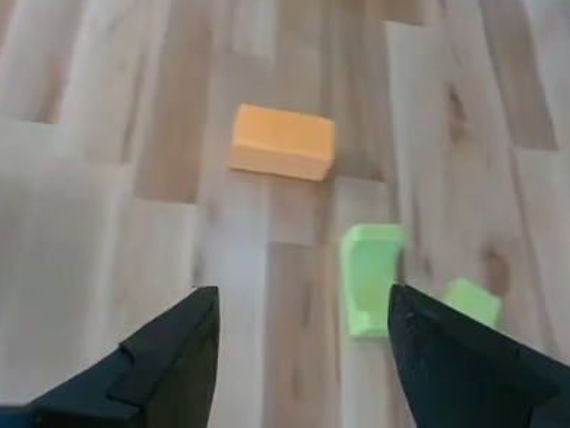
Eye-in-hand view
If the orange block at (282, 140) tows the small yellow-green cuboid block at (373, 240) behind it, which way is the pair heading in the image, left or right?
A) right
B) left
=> B) left
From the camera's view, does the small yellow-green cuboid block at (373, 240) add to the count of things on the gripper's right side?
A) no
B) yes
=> B) yes
